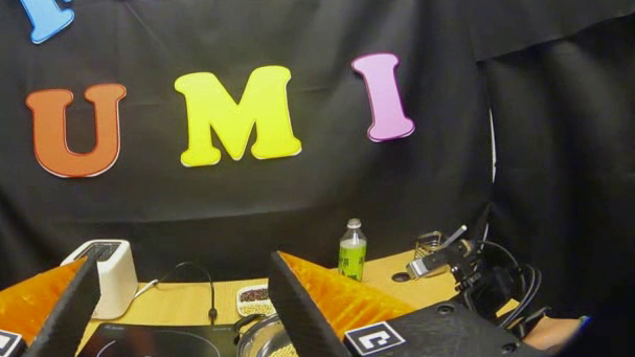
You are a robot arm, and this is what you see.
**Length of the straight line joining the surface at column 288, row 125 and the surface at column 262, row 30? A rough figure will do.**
13 inches

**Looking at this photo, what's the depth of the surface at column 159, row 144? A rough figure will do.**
32 inches

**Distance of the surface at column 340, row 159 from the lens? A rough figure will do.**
38 inches

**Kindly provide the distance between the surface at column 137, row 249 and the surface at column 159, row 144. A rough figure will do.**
14 inches

